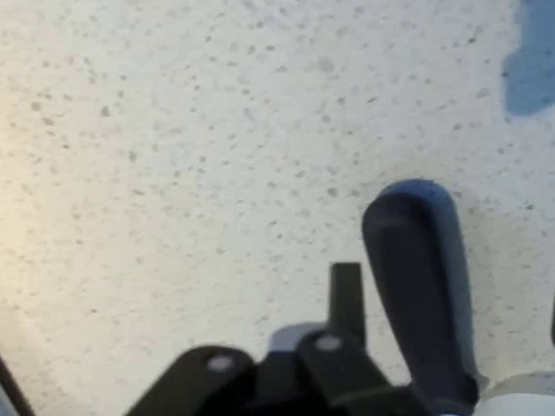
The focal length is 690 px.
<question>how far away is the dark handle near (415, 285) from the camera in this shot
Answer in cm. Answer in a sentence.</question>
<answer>Along the camera's viewing axis, the dark handle near (415, 285) is 26.6 cm out.</answer>
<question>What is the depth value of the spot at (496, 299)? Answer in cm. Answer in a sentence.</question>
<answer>The camera is separated from the spot at (496, 299) by 29.0 cm.</answer>
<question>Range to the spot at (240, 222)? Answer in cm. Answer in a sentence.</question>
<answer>The distance between the camera and the spot at (240, 222) comes out to 28.0 cm.</answer>
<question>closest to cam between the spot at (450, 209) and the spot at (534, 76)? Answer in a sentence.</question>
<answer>For the spot at (450, 209) versus the spot at (534, 76), closer to the camera is the spot at (534, 76).</answer>
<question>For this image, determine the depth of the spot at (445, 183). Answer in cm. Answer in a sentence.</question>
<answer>The camera is separated from the spot at (445, 183) by 25.7 cm.</answer>
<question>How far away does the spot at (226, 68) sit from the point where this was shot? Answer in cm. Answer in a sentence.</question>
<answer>Looking through the camera, the spot at (226, 68) is about 23.9 cm away.</answer>
